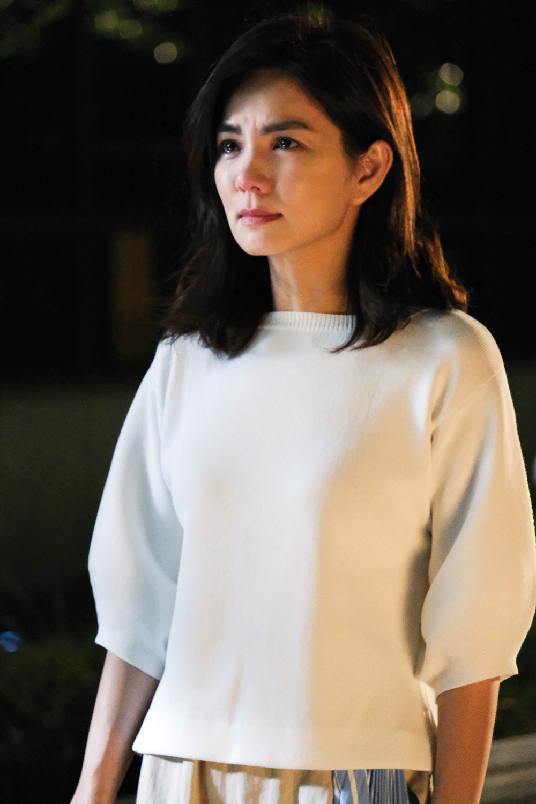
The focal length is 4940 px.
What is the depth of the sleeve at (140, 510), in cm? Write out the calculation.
Edges: (161, 343), (124, 660)
Actual size ~ 32.0 cm
Apparent size = sqrt((161 - 124)**2 + (660 - 343)**2) = 319 px
Depth = focal length * actual size / apparent size = 4940 * 32.0 / 319 = 495.5 cm
